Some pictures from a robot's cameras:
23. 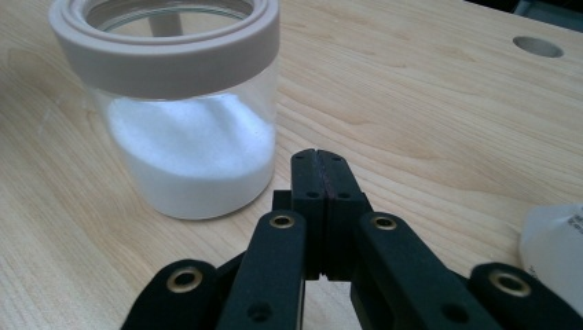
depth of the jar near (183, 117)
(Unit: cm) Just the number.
10.5
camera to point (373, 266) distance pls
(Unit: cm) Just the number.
6.5
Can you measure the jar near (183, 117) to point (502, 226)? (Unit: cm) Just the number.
17.0
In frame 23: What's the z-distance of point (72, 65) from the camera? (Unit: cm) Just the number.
9.7
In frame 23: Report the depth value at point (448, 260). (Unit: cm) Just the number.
14.6
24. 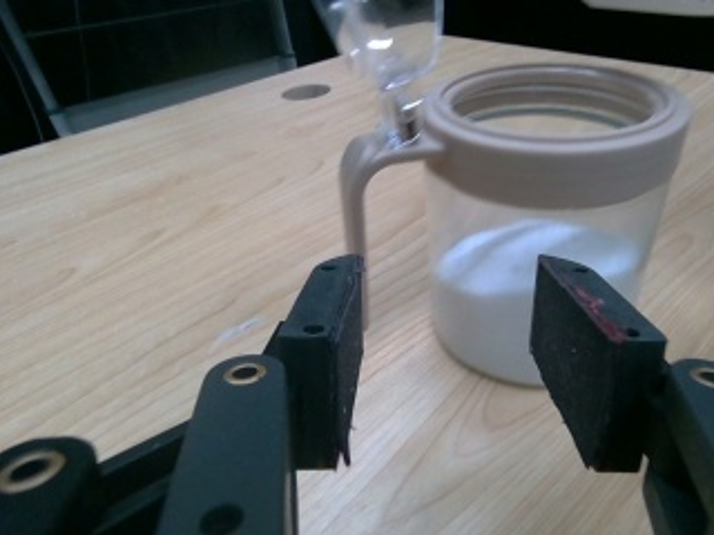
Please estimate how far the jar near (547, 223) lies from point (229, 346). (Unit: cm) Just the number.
14.1
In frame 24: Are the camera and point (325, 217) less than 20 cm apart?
No
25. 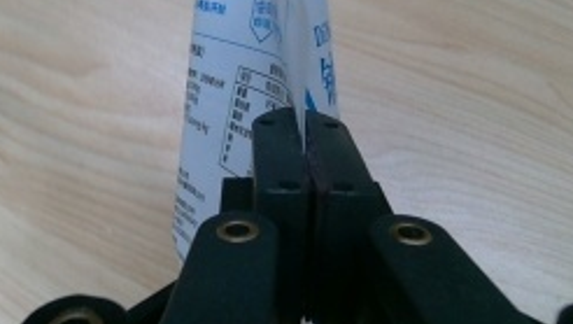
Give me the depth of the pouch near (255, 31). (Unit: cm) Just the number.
12.9
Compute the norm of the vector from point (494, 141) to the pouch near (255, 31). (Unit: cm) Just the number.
16.4
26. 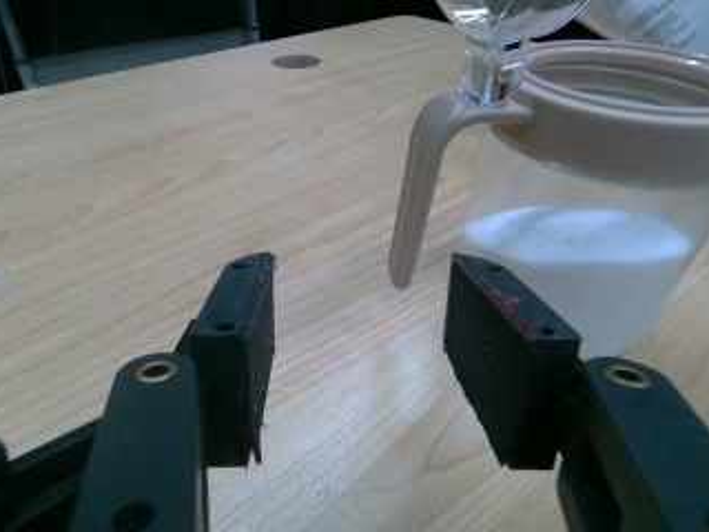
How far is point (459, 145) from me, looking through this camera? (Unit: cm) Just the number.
33.4
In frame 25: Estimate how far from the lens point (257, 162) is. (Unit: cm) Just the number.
9.0
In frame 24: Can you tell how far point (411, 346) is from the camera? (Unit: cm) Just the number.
19.5
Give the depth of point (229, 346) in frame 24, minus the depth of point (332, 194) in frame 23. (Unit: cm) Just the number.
13.0
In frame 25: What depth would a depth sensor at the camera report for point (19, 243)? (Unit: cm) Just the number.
21.9
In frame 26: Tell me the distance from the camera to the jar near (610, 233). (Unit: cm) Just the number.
15.3
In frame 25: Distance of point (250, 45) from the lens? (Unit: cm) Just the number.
13.1
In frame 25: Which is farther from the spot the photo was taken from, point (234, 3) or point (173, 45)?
point (173, 45)
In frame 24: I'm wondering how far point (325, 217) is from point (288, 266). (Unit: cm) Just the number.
4.7
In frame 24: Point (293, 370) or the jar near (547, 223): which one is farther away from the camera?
jar near (547, 223)
